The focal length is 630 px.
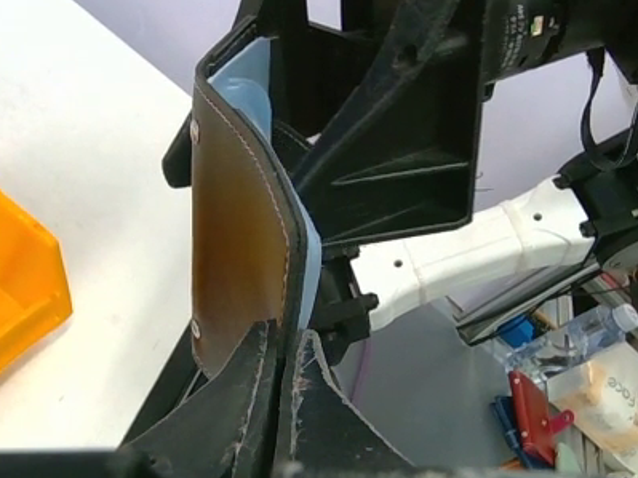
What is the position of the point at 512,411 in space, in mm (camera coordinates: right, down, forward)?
(245, 219, 792)

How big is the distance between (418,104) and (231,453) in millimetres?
153

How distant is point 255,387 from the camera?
101 mm

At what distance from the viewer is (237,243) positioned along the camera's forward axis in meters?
0.16

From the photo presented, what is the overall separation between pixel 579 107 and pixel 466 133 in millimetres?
571

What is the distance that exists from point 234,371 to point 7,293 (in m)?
0.43

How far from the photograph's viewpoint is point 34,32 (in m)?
0.66

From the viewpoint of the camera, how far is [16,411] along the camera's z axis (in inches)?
17.19

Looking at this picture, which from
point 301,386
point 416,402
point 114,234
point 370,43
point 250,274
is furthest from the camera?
point 416,402

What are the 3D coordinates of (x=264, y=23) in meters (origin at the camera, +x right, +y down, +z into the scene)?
(-0.022, -0.086, 0.255)

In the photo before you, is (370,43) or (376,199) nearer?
(376,199)

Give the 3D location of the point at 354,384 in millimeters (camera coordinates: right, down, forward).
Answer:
(38, 156, 670)

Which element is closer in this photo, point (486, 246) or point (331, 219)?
point (331, 219)

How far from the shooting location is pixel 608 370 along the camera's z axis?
88.7cm

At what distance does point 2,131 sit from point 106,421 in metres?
0.28

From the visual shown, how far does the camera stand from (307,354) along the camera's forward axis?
12.1cm

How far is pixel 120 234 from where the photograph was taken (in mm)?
584

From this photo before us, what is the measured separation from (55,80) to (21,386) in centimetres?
33.5

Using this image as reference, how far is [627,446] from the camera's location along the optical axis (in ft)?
2.90

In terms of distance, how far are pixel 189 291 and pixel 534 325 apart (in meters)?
0.57

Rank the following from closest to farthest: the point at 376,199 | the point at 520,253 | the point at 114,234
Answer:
the point at 376,199, the point at 520,253, the point at 114,234

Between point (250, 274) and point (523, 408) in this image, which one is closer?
point (250, 274)

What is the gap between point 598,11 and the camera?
0.27 m
